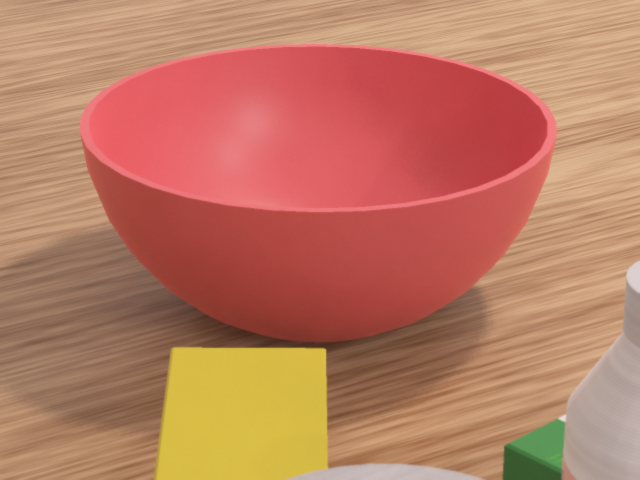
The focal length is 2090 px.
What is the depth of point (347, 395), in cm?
66.1
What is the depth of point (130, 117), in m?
0.737
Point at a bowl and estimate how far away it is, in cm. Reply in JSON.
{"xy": [317, 158], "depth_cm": 77.4}
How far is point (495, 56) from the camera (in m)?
0.968
